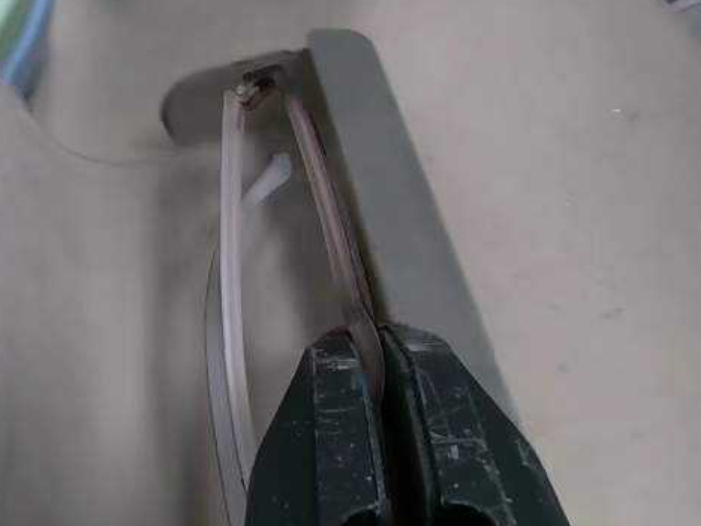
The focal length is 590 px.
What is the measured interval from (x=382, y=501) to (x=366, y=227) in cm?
6.4

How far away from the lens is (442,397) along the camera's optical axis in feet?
0.24

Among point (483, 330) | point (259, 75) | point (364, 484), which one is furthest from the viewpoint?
point (259, 75)

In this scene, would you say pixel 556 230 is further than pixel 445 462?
Yes

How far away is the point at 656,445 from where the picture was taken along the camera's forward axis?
136 mm

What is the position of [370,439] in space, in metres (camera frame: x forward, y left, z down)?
(0.070, -0.002, 0.021)

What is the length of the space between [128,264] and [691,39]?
0.574ft

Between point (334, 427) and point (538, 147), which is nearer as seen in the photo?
point (334, 427)

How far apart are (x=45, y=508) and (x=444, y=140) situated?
0.13 metres

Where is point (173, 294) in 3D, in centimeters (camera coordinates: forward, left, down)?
(13.7, 4.2, 0.7)

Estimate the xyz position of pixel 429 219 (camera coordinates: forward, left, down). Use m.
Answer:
(0.121, -0.016, -0.009)

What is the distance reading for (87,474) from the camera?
4.61 inches

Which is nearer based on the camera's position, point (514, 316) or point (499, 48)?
point (514, 316)

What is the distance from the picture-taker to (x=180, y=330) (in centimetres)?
13.3

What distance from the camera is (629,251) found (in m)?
0.16

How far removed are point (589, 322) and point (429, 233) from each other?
54 mm

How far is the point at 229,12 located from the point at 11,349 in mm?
121

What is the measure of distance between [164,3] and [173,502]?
0.491ft

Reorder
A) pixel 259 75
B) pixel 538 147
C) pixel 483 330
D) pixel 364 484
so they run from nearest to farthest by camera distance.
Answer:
pixel 364 484, pixel 483 330, pixel 259 75, pixel 538 147

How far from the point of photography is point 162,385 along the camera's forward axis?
0.416 ft

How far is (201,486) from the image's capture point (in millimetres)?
123

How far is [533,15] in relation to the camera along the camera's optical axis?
187 mm

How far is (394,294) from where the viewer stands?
4.35 inches
